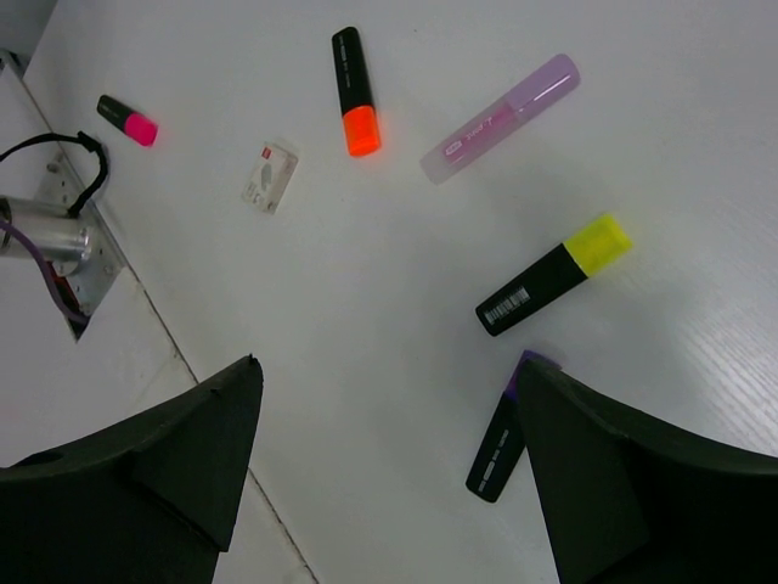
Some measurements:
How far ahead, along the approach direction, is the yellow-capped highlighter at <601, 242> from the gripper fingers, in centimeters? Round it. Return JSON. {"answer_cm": 13}
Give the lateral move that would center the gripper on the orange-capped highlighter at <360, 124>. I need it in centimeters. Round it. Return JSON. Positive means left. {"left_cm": 2}
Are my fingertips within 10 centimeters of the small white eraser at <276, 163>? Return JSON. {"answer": false}
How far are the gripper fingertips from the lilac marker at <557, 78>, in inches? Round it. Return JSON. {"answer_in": 10}
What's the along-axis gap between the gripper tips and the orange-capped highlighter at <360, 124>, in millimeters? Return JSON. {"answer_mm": 261}
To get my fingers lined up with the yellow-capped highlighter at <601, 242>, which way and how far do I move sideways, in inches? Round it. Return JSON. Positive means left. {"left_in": -5}
